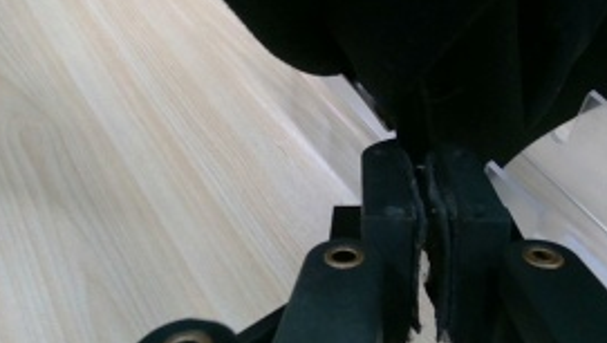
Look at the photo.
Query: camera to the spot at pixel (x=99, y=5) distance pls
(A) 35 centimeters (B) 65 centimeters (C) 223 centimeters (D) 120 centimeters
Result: (A)
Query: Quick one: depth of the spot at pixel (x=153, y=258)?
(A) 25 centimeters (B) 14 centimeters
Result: (A)
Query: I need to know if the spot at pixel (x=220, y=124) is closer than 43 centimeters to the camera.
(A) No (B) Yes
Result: (B)
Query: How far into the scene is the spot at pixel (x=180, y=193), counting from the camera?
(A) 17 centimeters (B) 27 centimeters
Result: (B)
